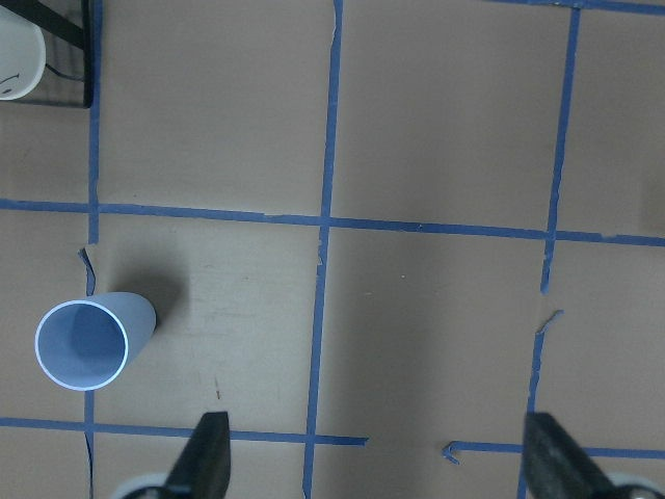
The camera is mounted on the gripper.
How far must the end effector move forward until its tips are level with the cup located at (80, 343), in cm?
29.3

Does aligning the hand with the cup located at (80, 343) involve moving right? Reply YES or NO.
NO

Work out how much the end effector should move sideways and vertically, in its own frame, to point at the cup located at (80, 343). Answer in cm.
left 25.9, down 6.4

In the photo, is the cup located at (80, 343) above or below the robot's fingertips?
above

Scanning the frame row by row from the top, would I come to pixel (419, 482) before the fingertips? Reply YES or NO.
NO

